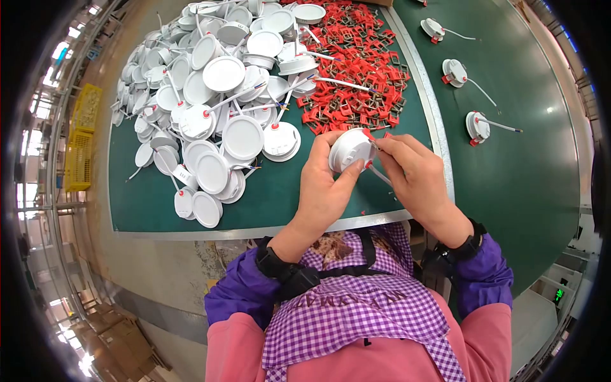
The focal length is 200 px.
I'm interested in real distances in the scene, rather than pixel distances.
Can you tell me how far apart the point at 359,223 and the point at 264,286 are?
0.624 ft

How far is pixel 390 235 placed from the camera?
410mm

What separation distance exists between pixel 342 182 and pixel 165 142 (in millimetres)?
402

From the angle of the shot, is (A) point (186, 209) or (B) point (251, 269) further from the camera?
(A) point (186, 209)

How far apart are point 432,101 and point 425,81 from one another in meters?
0.047

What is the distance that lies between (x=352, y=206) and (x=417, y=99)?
0.252 meters

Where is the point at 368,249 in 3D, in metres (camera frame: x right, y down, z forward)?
(0.104, 0.108, 0.325)

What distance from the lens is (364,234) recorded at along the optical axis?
1.156 ft

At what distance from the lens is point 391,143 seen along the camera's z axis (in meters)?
0.206

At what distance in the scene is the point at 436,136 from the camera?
313 millimetres

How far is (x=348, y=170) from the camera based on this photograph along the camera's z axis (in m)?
0.241

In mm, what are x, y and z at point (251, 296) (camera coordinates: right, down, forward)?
(-82, 153, 237)

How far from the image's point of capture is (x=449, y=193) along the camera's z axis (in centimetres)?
31.5

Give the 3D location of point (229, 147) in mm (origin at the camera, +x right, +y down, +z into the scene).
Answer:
(-131, -66, 296)

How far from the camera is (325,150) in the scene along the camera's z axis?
0.736ft

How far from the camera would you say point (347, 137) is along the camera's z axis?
0.233 metres

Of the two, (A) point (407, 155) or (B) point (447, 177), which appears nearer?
(A) point (407, 155)

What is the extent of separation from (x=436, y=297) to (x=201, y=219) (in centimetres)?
41.6

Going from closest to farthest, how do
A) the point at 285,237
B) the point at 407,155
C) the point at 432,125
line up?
the point at 407,155 < the point at 285,237 < the point at 432,125

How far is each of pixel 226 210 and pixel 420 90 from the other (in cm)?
45.1

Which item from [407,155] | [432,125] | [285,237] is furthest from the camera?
[432,125]

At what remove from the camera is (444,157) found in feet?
1.033

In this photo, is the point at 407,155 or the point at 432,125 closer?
the point at 407,155
